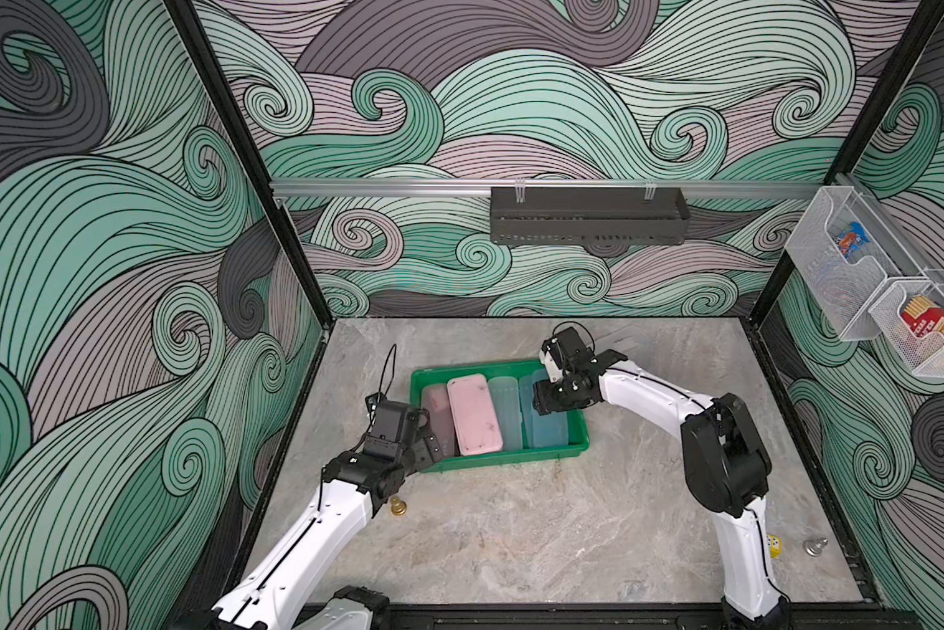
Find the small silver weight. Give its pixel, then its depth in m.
(812, 547), 0.831 m
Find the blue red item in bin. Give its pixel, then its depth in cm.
(853, 238), 84.7 cm
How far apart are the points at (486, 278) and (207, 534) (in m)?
0.795
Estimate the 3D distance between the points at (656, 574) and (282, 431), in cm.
86.9
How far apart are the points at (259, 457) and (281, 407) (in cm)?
13.3
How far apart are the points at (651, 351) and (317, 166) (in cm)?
88.1
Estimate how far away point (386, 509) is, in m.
0.892
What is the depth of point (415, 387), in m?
1.023
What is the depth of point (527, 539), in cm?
86.2
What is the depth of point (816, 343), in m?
1.035
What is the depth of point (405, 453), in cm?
70.3
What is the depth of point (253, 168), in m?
0.922
